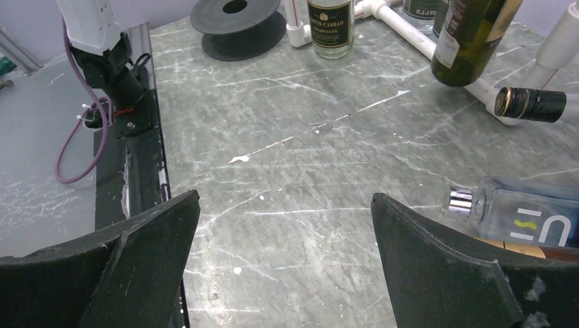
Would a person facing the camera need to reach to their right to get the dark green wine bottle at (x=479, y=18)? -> no
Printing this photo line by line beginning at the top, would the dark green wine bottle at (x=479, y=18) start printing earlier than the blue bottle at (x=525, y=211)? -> yes
